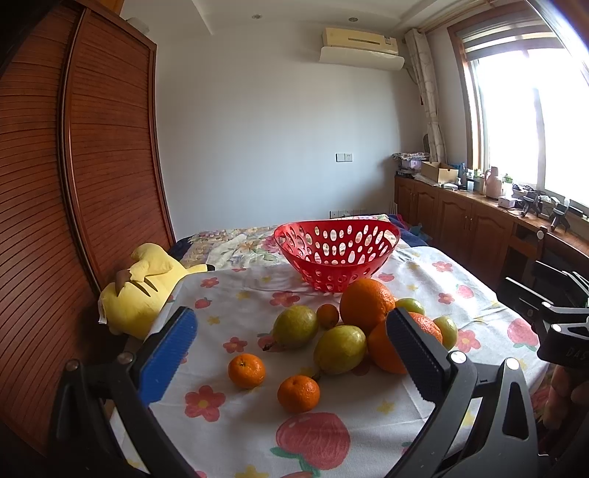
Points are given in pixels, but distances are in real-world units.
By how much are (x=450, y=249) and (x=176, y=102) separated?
278.5 centimetres

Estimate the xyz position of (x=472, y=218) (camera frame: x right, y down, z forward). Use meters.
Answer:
(1.225, -0.176, 1.180)

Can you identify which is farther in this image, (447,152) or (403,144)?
(403,144)

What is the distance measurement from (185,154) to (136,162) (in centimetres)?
117.1

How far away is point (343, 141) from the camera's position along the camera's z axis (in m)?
2.013

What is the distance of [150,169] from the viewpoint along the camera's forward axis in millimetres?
1024

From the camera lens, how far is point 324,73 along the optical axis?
1718 mm

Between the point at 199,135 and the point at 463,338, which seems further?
the point at 199,135

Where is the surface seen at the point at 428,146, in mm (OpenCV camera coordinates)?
(1441, -1047, 1925)

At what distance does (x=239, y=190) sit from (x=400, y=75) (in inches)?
85.10

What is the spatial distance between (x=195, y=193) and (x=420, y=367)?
2321 mm

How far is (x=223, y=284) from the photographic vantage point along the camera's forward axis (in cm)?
46.6

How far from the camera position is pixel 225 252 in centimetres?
121.5

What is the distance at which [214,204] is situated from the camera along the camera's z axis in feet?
7.044

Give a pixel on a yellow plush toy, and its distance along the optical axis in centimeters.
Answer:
(144, 287), 56.6 centimeters

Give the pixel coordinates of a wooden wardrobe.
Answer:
(74,184)

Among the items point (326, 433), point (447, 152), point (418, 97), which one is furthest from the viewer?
point (418, 97)

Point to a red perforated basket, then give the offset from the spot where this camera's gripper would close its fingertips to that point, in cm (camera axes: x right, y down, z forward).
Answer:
(337, 254), offset (10.4, -1.3, 39.1)

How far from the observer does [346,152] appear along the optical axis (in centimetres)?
205.8

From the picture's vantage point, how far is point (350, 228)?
1.713ft
